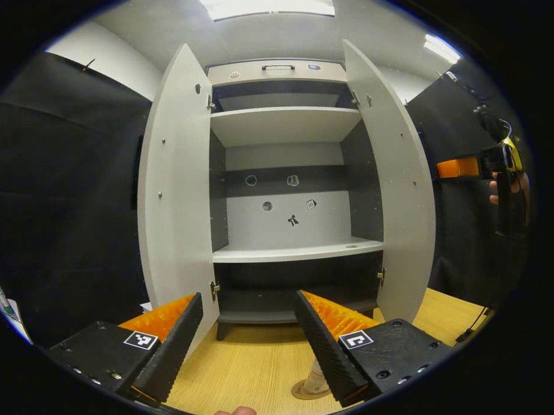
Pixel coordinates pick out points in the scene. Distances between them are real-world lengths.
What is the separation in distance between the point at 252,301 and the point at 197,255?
0.30 m

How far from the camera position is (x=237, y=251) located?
50.4 centimetres

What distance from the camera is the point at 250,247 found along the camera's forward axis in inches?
26.82

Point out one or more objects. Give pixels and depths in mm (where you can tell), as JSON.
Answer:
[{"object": "wooden tabletop", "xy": [256, 362]}, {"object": "round coaster", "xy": [309, 390]}, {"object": "cabinet", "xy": [286, 172], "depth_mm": 697}]

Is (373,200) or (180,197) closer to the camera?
(180,197)

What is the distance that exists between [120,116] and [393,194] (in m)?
1.24

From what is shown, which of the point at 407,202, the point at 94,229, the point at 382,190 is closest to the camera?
the point at 407,202

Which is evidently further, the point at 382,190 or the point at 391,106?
the point at 382,190

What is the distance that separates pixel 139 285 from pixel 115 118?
40.04 inches

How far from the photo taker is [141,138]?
2.740ft

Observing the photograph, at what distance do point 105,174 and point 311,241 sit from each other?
968mm

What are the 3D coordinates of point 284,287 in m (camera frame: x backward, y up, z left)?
(-0.629, -0.325, -0.036)

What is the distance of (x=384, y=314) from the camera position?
14.32 inches

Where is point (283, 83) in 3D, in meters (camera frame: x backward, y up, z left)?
(-0.500, 0.460, -0.040)

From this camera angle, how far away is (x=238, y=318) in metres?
0.40

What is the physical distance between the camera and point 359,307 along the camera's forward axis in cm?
41.5

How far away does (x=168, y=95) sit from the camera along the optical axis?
0.23 metres

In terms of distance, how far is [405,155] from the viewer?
322 mm
